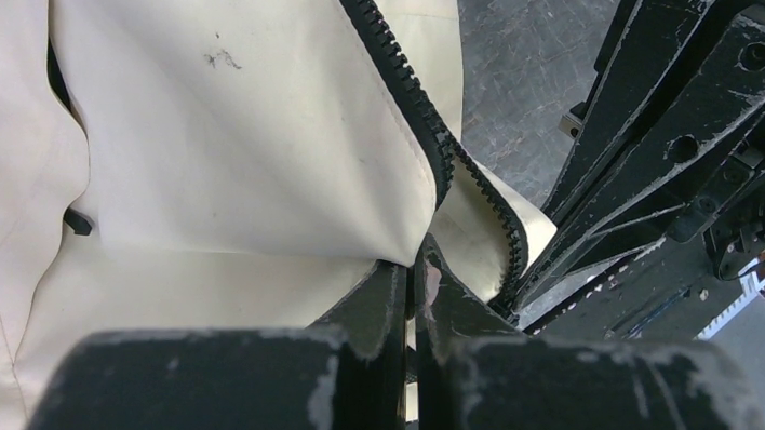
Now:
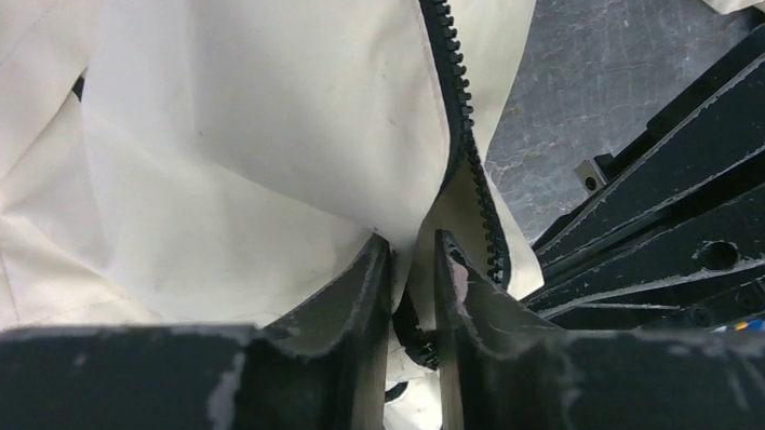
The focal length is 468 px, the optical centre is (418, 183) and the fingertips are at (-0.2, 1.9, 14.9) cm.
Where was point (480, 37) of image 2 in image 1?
[419, 66]
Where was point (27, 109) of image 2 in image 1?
[36, 255]
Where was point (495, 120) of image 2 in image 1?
[458, 135]
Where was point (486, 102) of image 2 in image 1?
[446, 118]
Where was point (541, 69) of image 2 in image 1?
[486, 78]
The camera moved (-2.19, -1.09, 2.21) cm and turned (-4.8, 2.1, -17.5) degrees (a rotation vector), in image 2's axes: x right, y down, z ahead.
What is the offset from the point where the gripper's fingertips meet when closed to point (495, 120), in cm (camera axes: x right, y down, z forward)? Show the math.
Same point in image 1: (458, 135)
Lens distortion: small
Corrected for the turn = (458, 135) rotated by (4.8, -2.1, 17.5) degrees = (460, 108)
Disparity in x = 460 - 495 = -35 px
Pixels from centre = 460 - 418 = 42 px
Depth = (focal length · move right - pixels from centre · move ahead) / disparity = (468 · (-2.19) - 42 · 2.21) / (-35) = (-1024.92 - 92.82) / (-35) = -1117.74 / (-35) = 31.9 cm
Right of the camera = (x - centre x) · depth / focal length = (495 - 418) · 31.9 / 468 = 5.2 cm
Down from the camera = (y - centre y) · depth / focal length = (120 - 183) · 31.9 / 468 = -4.3 cm
From the fingertips = (right, down, depth) - fingertips = (5.2, -4.3, 31.9) - (-0.2, 1.9, 14.9) = (5.4, -6.2, 17.0) cm
Between the fingers? no
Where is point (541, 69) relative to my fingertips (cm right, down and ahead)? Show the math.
Same point in image 1: (486, 78)
Lens distortion: small
Corrected for the turn = (486, 78) rotated by (4.8, -2.1, 17.5) degrees = (505, 61)
Disparity in x = 505 - 541 = -36 px
Pixels from centre = 505 - 418 = 87 px
Depth = (focal length · move right - pixels from centre · move ahead) / disparity = (468 · (-2.19) - 87 · 2.21) / (-36) = (-1024.92 - 192.27) / (-36) = -1217.19 / (-36) = 33.8 cm
Right of the camera = (x - centre x) · depth / focal length = (541 - 418) · 33.8 / 468 = 8.9 cm
Down from the camera = (y - centre y) · depth / focal length = (69 - 183) · 33.8 / 468 = -8.2 cm
From the fingertips = (right, down, depth) - fingertips = (8.9, -8.2, 33.8) - (-0.2, 1.9, 14.9) = (9.1, -10.1, 18.9) cm
Between the fingers? no
